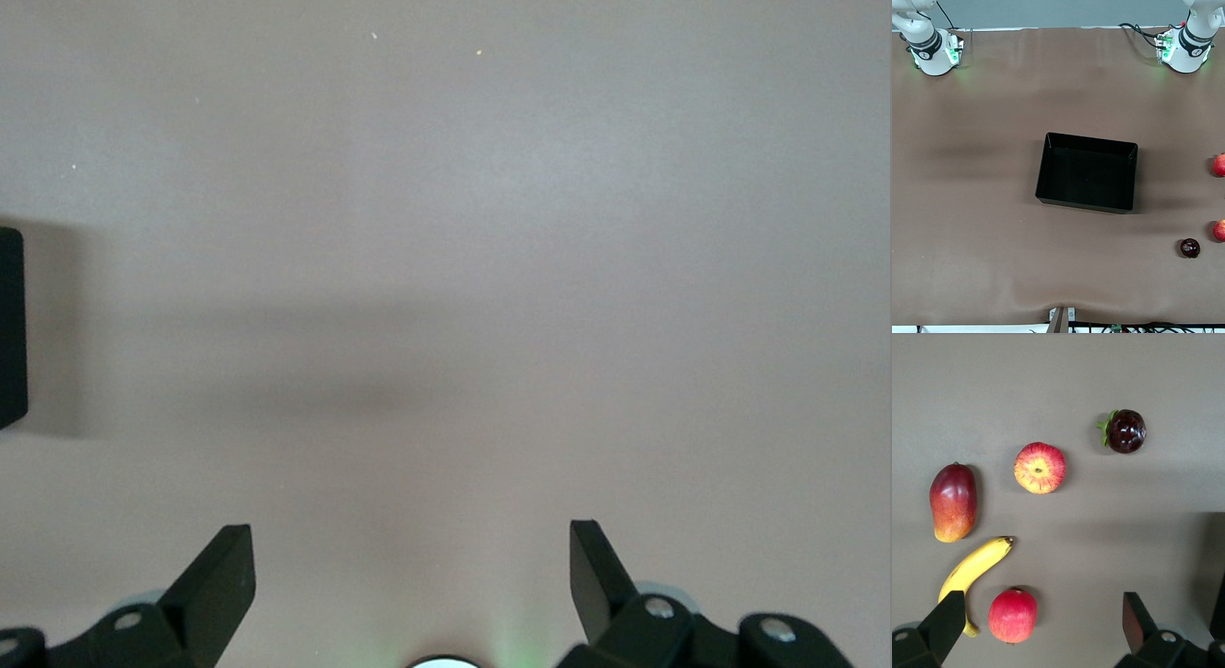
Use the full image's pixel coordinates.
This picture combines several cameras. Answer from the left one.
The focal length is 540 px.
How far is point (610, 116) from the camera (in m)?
0.561
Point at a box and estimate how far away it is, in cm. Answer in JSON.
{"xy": [13, 327], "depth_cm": 59.8}
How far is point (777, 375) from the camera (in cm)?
61.2
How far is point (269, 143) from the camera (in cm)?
57.3
